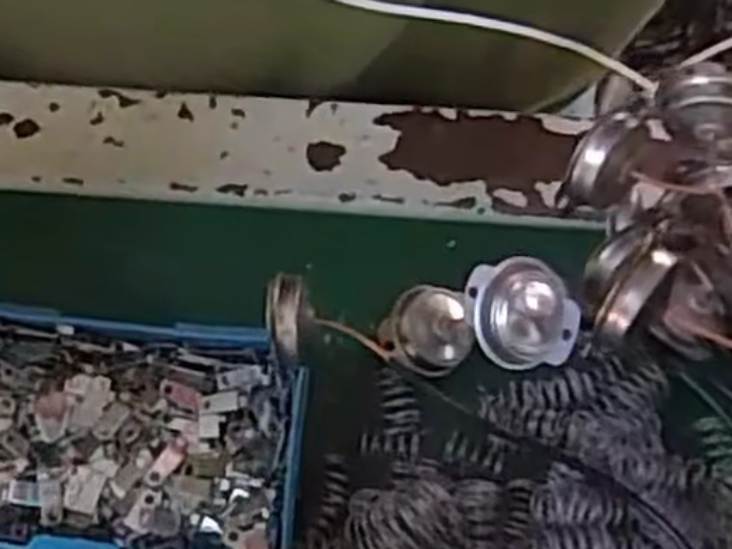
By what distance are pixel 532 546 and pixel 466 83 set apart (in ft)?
0.545

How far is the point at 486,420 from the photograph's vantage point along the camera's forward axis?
0.316m

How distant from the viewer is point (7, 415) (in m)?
0.301

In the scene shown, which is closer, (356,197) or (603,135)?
(603,135)

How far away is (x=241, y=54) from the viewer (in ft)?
1.144

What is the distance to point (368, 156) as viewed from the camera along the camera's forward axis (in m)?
0.348

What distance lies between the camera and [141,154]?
1.118ft

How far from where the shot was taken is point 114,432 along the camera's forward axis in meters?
0.306

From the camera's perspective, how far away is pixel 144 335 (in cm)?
30.4

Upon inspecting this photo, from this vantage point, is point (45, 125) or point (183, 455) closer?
point (183, 455)

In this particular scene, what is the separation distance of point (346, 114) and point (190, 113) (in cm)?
5.3

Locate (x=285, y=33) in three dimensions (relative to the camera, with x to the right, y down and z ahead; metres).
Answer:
(-0.027, -0.080, 0.344)

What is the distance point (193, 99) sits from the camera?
0.350 meters

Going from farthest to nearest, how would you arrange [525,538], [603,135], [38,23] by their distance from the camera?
[38,23] → [525,538] → [603,135]

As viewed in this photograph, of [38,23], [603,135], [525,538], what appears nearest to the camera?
[603,135]

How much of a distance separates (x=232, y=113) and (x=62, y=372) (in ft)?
0.343

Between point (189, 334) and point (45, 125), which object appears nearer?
point (189, 334)

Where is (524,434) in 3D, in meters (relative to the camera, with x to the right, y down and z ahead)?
(0.046, 0.047, 0.312)

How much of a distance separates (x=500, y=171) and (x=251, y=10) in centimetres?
9.8

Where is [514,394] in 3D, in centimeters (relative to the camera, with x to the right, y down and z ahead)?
(4.4, 3.6, 31.7)

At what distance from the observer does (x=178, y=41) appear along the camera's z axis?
345 millimetres

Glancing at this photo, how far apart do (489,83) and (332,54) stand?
6.1 cm

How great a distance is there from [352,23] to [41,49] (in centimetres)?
10.5
